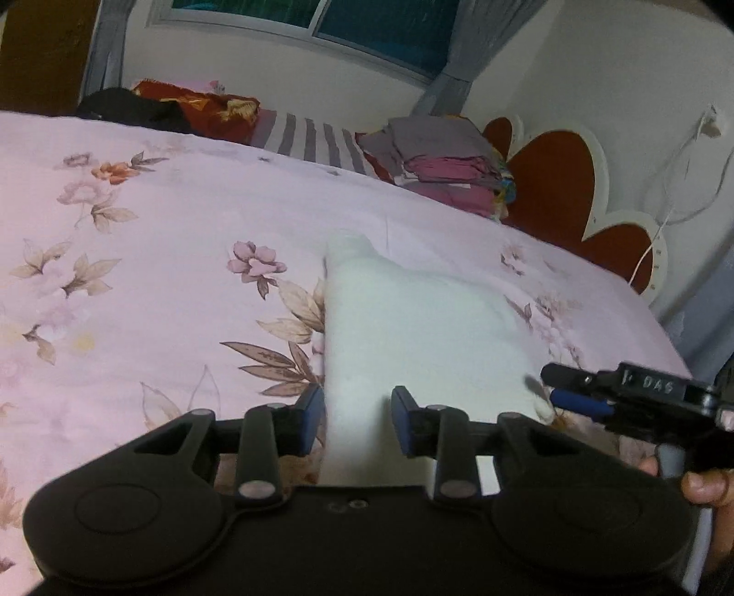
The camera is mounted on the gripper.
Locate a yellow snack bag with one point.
Can't see any yellow snack bag.
At what distance from the camera does the red heart-shaped headboard near (560, 184) appear?
1.204m.
